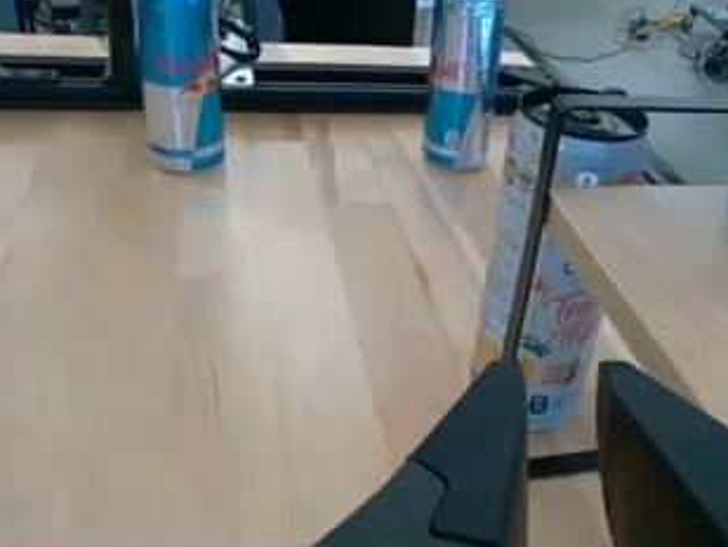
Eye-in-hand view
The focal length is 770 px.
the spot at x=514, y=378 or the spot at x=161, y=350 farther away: The spot at x=161, y=350.
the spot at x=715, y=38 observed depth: 3810 mm.
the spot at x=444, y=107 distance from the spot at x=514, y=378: 497 mm.
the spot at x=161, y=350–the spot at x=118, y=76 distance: 331 mm.
